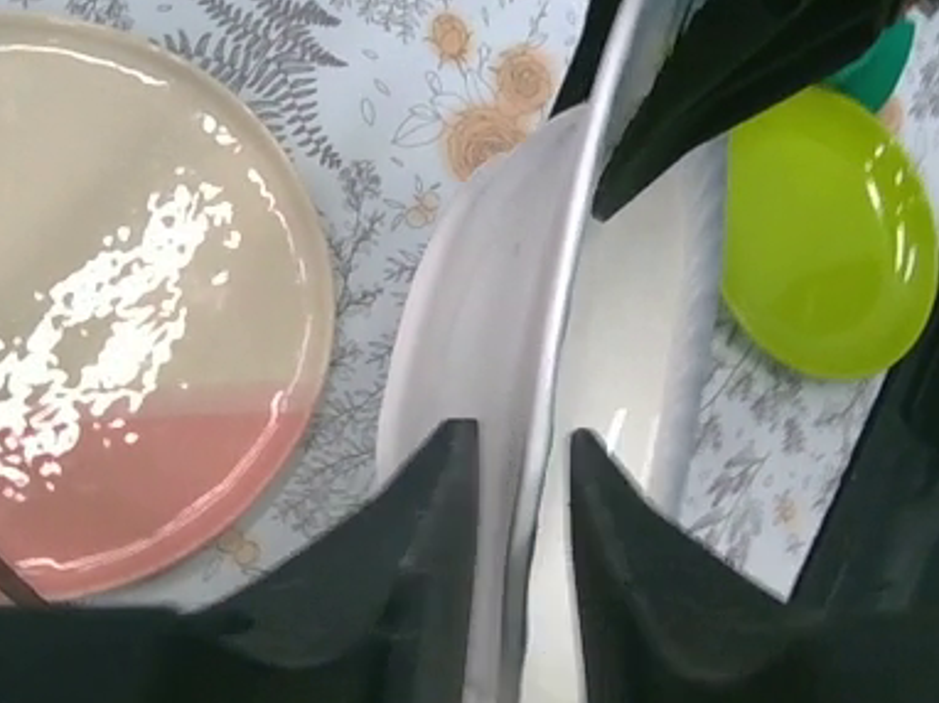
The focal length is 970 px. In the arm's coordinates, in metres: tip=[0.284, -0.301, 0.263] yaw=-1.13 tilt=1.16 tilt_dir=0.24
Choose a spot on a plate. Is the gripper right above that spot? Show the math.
Plate: at (45, 256)
Where the gripper would land: (257, 514)
Gap right in the picture ~ -0.081 m
Gap up in the picture ~ 0.088 m
Picture right, in the arm's axes = (cos(yaw), sin(yaw)) = (cos(-1.13), sin(-1.13)) = (0.427, -0.904)
Picture up, in the arm's axes = (-sin(yaw), cos(yaw)) = (0.904, 0.427)
Move = gap right * picture right + gap up * picture up = -0.081 * (0.427, -0.904) + 0.088 * (0.904, 0.427) = (0.045, 0.111) m
New position = tip + move = (0.284, -0.301) + (0.045, 0.111) = (0.329, -0.190) m
Length of the move = sqrt(0.045**2 + 0.111**2) = 0.120 m
Lined up (within 0.02 m)? 0.120 >= 0.02, so no
